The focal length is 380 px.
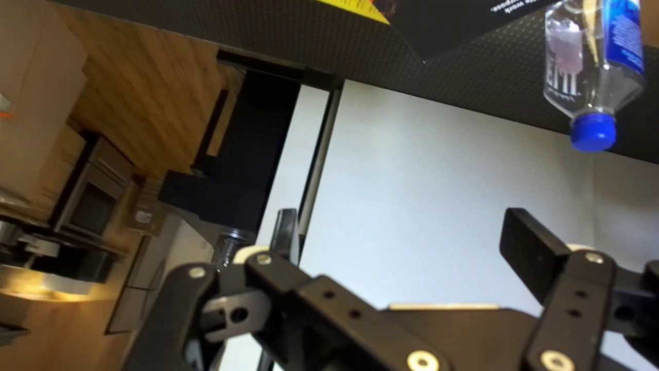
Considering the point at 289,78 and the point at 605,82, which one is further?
the point at 289,78

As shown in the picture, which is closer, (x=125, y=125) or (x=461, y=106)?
(x=461, y=106)

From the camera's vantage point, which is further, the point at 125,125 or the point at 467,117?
the point at 125,125

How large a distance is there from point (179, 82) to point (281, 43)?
0.96m

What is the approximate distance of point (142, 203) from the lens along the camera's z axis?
13.546ft

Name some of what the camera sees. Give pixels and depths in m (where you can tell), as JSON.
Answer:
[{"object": "clear bottle", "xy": [592, 77]}, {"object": "brown book", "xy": [437, 26], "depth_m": 0.412}, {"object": "armrest", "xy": [257, 26], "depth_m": 1.437}, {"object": "yellow book", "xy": [355, 5]}]

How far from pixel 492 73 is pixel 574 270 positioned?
141.8 cm

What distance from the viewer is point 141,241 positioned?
427.3 centimetres

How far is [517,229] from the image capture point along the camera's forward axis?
0.488ft

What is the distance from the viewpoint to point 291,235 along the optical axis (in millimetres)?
133

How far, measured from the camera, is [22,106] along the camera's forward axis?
5.629 ft

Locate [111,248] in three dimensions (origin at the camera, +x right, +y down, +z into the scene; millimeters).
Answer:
(-2213, 625, 3786)

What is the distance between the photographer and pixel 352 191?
152.2cm

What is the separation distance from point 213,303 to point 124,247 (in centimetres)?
455.0

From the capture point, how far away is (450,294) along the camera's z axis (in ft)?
4.44

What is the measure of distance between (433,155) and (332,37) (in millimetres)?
614

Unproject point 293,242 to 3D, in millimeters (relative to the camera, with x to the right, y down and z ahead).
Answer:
(-14, 20, 132)

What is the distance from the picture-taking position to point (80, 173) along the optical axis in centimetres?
303.9
